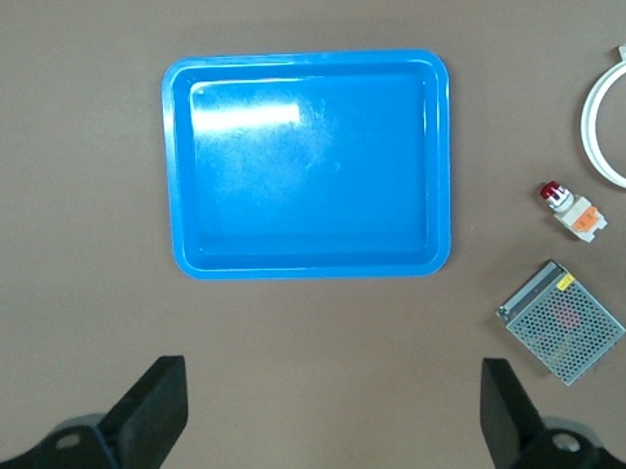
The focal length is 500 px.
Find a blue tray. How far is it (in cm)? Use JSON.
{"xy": [177, 167], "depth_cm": 59.9}
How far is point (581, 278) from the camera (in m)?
0.628
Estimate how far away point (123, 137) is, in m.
0.619
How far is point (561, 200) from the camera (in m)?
0.591
